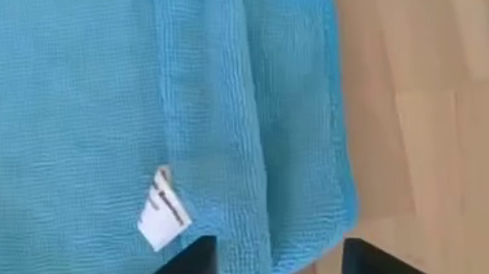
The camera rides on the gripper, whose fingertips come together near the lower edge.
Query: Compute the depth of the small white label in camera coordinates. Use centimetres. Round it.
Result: The camera is 17cm from the small white label.
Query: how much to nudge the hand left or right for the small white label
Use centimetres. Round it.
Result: It's 4cm to the left.
